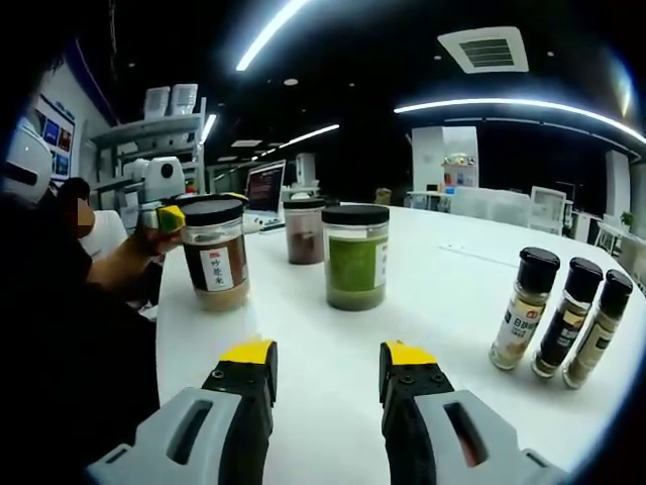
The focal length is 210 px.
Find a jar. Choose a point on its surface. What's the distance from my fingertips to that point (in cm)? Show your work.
Where the fingertips would meet: pixel (345, 331), depth ≈ 12.8 cm
Jar: pixel (355, 227), depth ≈ 22.5 cm
Ahead = object depth − fingertip depth = 22.5 − 12.8 = 9.7 cm
Right of the fingertips ≈ 1.9 cm
Down from the fingertips ≈ -7.3 cm
Straight-line distance = √(ahead² + right² + down²) = √(9.7² + 1.9² + (-7.3)²) = 12.3 cm
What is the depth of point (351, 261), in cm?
23.5
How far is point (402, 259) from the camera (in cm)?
41.3
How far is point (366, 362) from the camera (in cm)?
17.2
